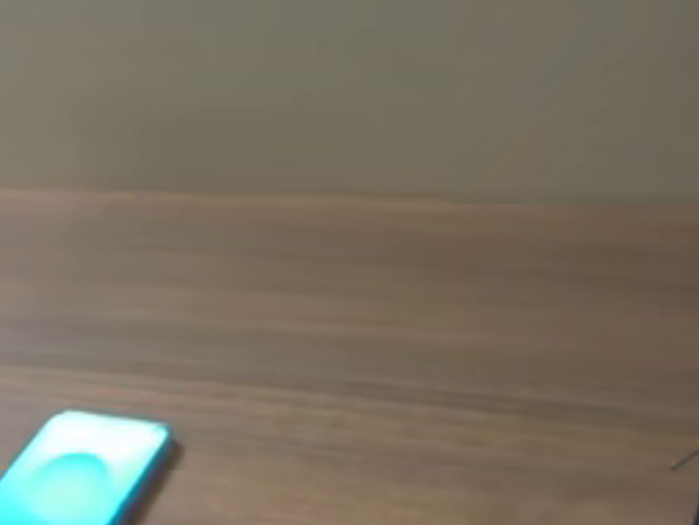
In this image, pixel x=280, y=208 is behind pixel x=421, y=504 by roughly 26.3 cm.
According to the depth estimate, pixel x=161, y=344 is 52.0 cm from the camera.
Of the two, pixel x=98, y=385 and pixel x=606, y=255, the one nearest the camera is pixel x=98, y=385.
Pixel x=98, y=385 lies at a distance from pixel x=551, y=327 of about 25.1 cm.
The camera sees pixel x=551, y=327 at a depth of 51.3 cm.
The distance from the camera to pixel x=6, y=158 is 72.4 cm.
